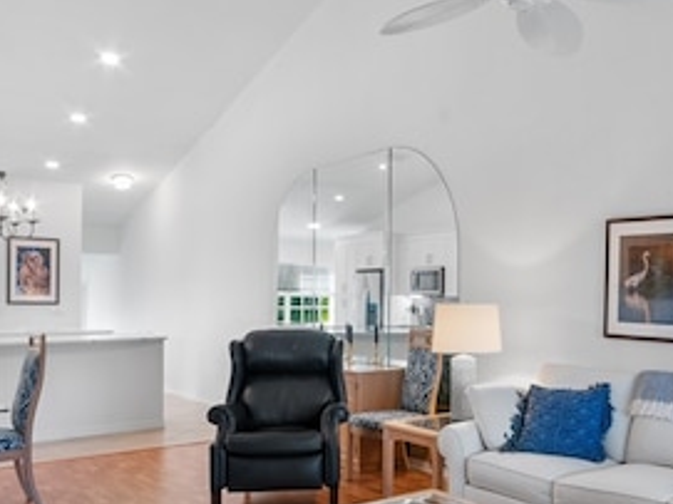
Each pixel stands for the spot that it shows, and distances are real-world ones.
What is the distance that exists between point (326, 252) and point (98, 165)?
377 cm

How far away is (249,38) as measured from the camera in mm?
6792

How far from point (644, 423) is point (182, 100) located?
225 inches

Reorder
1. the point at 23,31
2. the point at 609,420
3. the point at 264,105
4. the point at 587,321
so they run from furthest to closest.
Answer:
the point at 264,105 > the point at 23,31 > the point at 587,321 > the point at 609,420

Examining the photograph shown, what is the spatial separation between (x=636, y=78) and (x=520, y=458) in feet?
6.99

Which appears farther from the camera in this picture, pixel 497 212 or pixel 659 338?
pixel 497 212

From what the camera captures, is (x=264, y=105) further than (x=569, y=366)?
Yes

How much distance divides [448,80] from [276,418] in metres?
2.54

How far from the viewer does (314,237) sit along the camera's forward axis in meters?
6.48

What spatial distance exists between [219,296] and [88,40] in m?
2.78

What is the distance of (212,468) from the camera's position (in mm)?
4184

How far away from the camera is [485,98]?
15.8ft

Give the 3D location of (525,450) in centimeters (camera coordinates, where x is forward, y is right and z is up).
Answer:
(349, 93, -98)

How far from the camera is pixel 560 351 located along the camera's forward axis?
426cm

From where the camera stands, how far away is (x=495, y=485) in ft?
11.1

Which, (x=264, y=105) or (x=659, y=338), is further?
(x=264, y=105)

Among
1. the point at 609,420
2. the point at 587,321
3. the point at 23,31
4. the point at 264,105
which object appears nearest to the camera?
the point at 609,420

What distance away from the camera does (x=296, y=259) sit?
6.66 metres

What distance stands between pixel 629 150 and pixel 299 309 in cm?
351

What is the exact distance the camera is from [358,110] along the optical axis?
604 cm

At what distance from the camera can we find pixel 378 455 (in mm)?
5300

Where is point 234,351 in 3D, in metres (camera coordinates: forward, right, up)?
(4.65, -0.59, -0.61)

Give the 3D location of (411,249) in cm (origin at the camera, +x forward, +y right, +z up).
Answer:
(544, 58, 1)
